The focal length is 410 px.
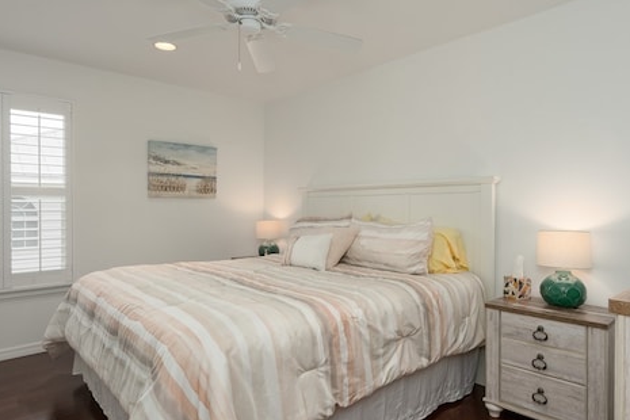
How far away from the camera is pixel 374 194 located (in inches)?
140

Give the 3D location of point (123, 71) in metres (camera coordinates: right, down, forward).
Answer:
(-1.75, -1.28, 3.90)

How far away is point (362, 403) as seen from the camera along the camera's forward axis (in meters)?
2.02

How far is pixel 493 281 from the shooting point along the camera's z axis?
2738mm

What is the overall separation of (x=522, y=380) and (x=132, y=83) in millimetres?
4083

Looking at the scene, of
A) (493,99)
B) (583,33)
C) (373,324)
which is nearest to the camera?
(373,324)

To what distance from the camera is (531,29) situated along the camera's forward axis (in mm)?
2591

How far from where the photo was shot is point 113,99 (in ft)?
13.0

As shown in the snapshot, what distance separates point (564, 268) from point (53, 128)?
13.4 ft

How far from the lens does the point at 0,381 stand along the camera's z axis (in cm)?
303

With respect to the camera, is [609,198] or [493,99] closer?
[609,198]

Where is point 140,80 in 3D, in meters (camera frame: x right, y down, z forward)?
(-1.69, -1.26, 4.11)

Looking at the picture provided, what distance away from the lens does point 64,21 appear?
2.88 metres

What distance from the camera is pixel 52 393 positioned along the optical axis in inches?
111

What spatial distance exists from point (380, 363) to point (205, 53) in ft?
9.07

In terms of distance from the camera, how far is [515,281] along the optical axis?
2.42 metres

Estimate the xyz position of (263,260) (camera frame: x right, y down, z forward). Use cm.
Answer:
(-43, 44, 352)

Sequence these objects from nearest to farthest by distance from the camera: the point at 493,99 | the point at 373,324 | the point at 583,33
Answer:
the point at 373,324 < the point at 583,33 < the point at 493,99

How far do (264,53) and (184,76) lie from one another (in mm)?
1820

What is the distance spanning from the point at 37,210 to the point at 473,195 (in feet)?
11.6

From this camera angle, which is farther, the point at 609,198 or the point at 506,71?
the point at 506,71

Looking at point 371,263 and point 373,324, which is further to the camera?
point 371,263

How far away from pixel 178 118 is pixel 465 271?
324cm
